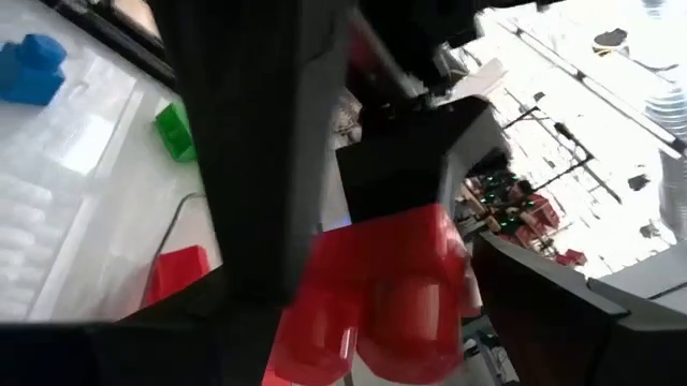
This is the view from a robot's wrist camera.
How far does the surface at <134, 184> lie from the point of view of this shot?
Estimated at 339 millimeters.

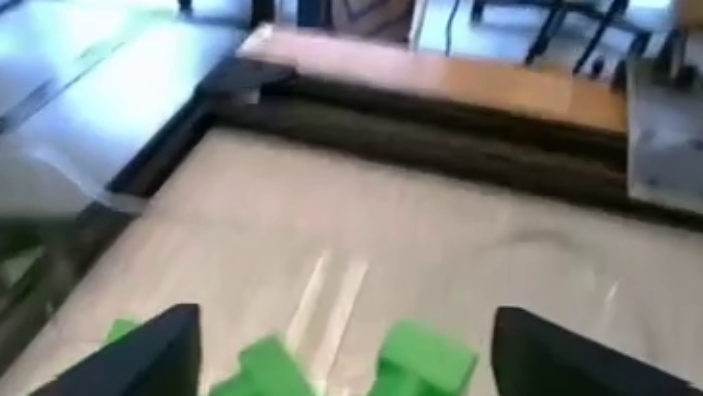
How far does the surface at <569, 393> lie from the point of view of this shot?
Estimated at 80 millimeters.

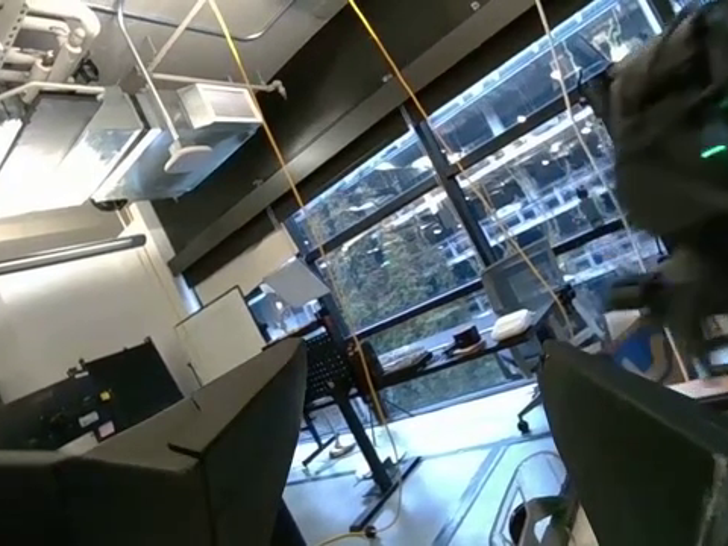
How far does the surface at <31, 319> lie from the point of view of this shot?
Estimated at 3458 millimeters.

